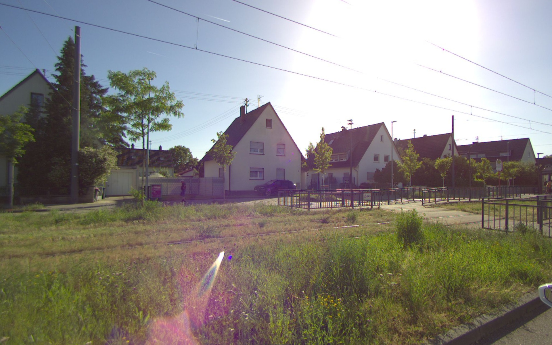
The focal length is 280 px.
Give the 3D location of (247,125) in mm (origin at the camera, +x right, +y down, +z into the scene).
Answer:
(-3230, -5084, 30398)

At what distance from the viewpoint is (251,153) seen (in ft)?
99.8

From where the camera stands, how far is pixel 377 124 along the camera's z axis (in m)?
40.8

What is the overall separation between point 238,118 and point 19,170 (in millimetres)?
23264

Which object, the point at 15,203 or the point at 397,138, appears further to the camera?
the point at 397,138

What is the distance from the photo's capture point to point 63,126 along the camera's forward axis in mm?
18566

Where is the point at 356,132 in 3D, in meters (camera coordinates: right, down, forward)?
(12.07, -6.14, 43.55)

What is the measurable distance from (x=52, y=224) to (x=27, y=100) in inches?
739

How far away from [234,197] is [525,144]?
258 feet

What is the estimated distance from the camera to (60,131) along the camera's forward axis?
18298mm

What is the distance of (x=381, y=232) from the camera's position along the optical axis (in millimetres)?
6682

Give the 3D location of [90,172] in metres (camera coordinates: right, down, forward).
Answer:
(-12.62, -0.14, 19.08)

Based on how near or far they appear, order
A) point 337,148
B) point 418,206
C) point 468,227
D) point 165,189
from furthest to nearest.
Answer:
1. point 337,148
2. point 165,189
3. point 418,206
4. point 468,227

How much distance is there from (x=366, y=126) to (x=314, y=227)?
123ft

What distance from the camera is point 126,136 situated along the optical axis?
12559mm

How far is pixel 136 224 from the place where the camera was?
8.84 m

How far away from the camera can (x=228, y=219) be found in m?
9.78

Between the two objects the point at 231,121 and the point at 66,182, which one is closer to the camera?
the point at 66,182

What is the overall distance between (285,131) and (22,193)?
2332 cm

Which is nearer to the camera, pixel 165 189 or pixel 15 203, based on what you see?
pixel 15 203

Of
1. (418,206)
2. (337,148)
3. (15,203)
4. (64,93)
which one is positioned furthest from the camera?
(337,148)

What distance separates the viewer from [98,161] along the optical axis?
1897 cm

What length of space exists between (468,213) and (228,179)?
2204cm
